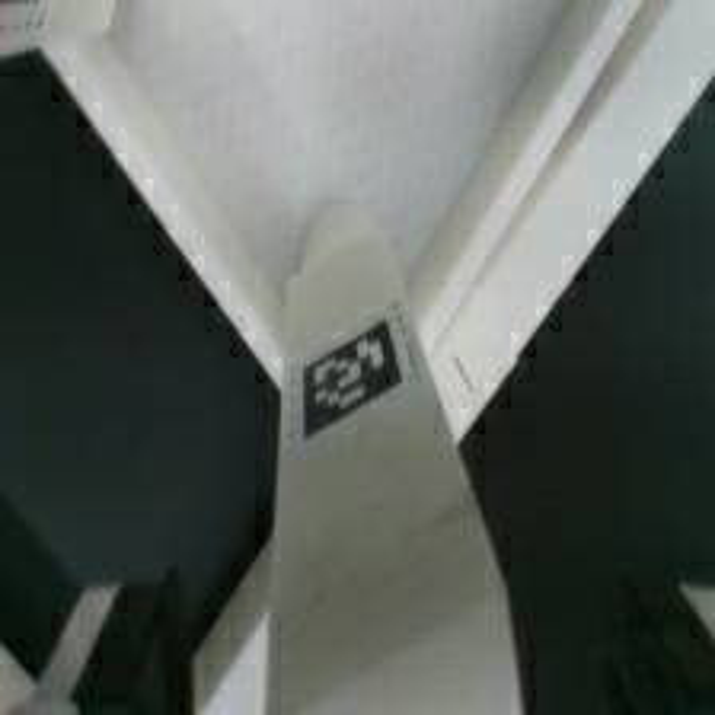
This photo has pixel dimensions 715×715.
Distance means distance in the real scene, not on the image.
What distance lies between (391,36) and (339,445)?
107 millimetres

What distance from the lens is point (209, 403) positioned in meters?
0.198

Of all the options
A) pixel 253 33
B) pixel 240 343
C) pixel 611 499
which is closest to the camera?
pixel 253 33

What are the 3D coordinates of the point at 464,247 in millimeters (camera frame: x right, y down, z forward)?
(34, -20, 169)

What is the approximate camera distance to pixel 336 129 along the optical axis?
177 millimetres

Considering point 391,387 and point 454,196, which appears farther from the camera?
point 454,196

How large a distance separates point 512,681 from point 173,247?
154 millimetres

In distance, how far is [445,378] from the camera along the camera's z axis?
0.570 feet

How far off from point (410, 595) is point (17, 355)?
180 mm

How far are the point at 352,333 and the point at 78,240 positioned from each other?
4.61 inches

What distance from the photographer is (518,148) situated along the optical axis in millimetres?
170

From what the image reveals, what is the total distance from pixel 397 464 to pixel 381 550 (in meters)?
0.012

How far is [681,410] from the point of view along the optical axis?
0.723ft

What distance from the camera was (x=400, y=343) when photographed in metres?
0.108

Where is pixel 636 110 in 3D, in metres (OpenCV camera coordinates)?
(0.087, -0.043, 0.161)

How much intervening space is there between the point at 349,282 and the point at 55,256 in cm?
11.4

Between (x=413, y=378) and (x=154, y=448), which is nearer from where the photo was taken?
(x=413, y=378)

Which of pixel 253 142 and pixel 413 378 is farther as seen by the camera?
pixel 253 142

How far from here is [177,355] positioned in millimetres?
192

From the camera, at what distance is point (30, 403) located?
191 mm

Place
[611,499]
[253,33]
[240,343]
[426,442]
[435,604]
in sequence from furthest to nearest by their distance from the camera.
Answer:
[611,499], [240,343], [253,33], [426,442], [435,604]

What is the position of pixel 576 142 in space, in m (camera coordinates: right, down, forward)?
(0.068, -0.038, 0.161)

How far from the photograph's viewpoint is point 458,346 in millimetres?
172
